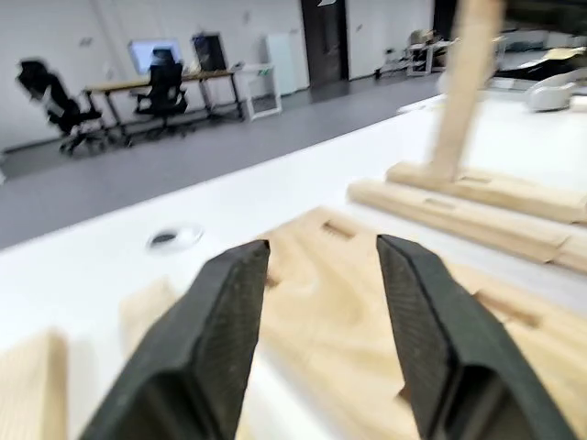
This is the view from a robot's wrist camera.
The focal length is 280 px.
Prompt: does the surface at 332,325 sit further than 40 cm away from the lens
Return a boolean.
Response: False

